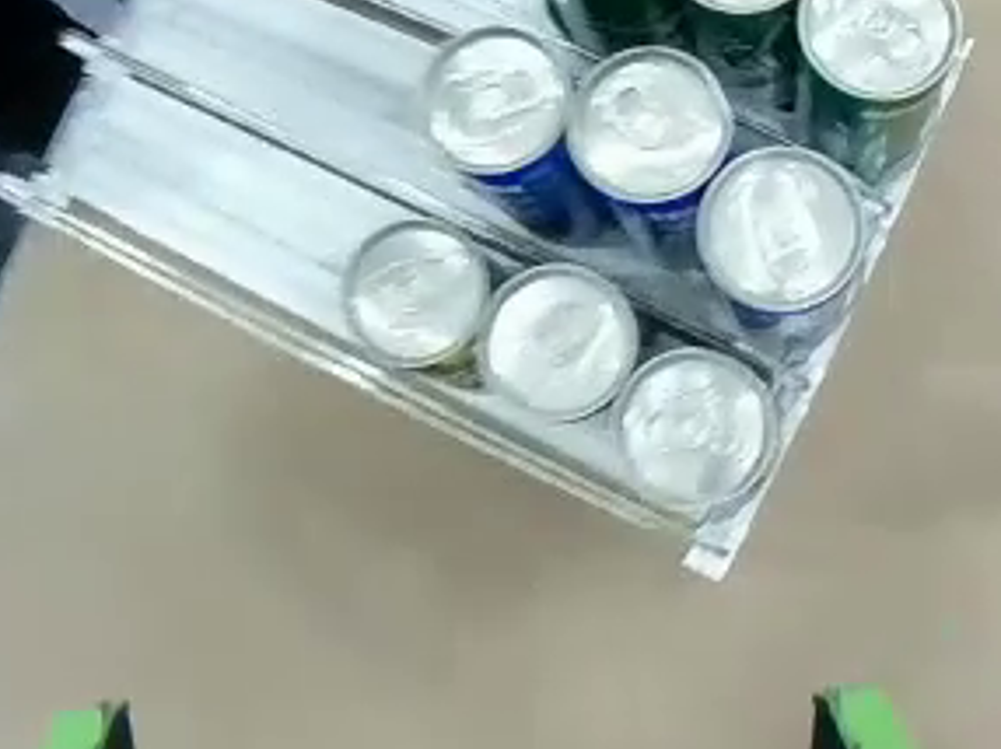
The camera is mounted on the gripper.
Q1. If the dispenser at pixel (250, 57) gets picked up only if it is not closer to the camera than the silver can tops at pixel (649, 127), does the dispenser at pixel (250, 57) get picked up?
A1. yes

Q2. Dragging both straight at the camera, does the silver can tops at pixel (649, 127) reach it before the dispenser at pixel (250, 57)?
A2. yes

Q3. A mislabeled point sits on the silver can tops at pixel (649, 127) although it was supposed to mark the dispenser at pixel (250, 57). Is the mistake an offset to the right or left?
A3. right

